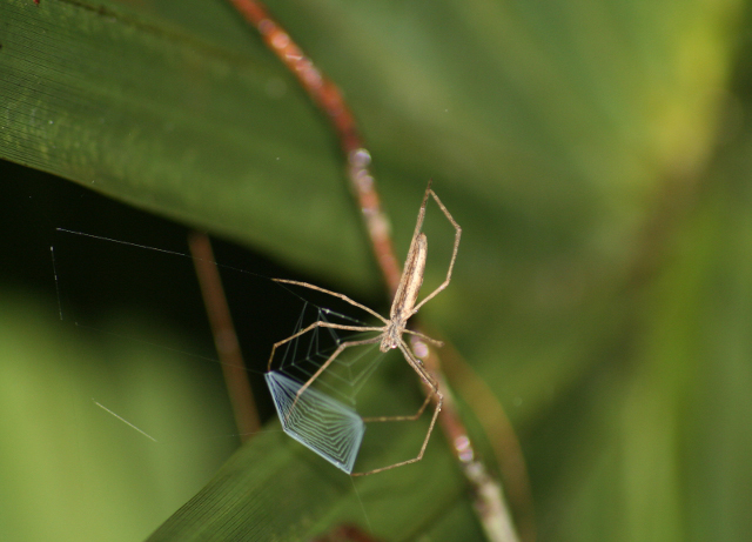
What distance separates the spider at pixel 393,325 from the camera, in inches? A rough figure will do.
The camera is 5 in from the spider at pixel 393,325.
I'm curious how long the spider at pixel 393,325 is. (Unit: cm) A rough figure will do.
Roughly 5 cm at its longest.
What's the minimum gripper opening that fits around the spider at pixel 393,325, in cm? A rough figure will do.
Maybe 3 cm.
